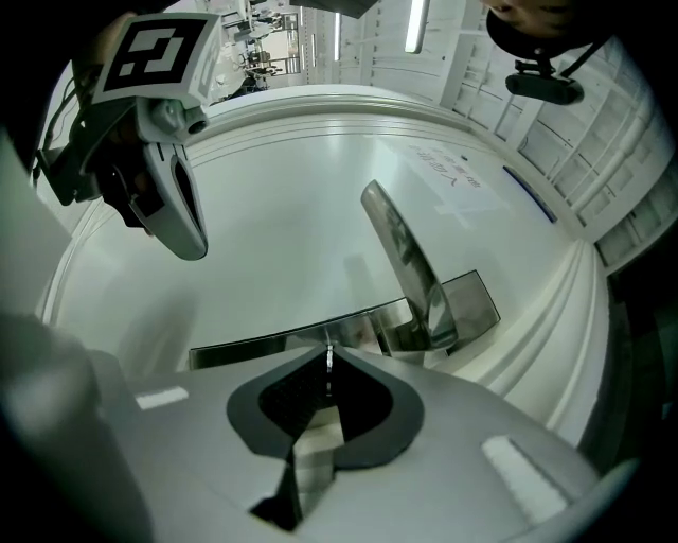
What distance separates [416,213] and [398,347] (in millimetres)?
183

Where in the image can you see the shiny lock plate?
[264,340]

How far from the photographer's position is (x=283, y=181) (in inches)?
9.36

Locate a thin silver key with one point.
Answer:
[329, 352]

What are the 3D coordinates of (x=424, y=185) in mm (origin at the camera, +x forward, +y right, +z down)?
(247, 156, -148)

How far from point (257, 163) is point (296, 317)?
1.028 feet

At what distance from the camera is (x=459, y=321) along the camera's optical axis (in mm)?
136

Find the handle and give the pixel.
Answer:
(402, 256)

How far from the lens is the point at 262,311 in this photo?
0.470 feet

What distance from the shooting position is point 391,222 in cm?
10.9

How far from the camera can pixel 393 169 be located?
0.266 meters

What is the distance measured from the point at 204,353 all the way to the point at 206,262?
108 millimetres

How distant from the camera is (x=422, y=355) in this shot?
11.5 cm

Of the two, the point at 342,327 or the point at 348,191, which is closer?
the point at 342,327

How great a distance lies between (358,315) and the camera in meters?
0.143

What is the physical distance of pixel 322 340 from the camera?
13.1 cm

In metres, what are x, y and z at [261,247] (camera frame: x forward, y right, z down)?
(0.177, -0.090, -0.023)

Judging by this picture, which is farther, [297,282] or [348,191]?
[348,191]

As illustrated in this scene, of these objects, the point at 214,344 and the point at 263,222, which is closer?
the point at 214,344

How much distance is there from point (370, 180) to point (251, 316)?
10.13 inches
